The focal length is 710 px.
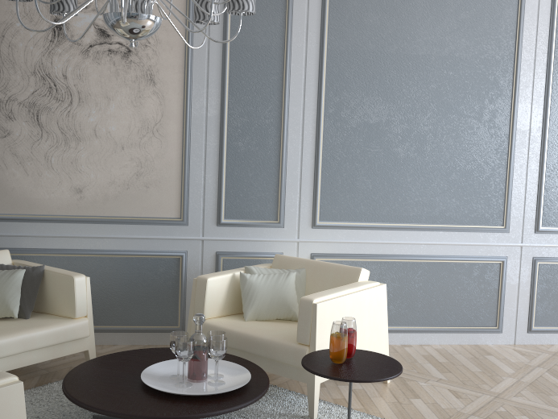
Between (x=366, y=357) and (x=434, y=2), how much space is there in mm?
2411

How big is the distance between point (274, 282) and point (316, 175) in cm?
86

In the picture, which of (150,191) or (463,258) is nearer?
(150,191)

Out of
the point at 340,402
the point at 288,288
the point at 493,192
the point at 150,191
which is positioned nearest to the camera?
the point at 340,402

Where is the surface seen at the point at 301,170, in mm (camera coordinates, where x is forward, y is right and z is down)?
(4386, 138, -240)

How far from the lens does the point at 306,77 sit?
4326mm

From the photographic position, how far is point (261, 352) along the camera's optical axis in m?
3.44

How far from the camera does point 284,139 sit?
171 inches

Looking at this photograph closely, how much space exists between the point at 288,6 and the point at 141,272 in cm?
182

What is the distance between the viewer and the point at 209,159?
4301 millimetres

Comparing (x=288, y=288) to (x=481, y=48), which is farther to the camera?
(x=481, y=48)

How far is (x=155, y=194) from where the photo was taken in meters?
4.28

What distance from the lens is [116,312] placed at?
14.2 feet

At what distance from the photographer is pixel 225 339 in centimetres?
305

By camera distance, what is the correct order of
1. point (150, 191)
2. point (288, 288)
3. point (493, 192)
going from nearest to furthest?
point (288, 288) < point (150, 191) < point (493, 192)

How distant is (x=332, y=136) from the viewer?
4387mm

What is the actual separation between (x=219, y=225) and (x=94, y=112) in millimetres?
992

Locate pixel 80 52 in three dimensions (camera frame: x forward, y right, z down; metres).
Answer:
(4.13, -1.15, -0.91)

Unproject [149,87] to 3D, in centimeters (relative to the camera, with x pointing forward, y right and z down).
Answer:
(421, -77, -72)

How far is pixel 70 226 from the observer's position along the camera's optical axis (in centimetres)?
423

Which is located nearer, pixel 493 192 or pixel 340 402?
pixel 340 402

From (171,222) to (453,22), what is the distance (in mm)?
2130

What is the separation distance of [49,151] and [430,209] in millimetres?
2351
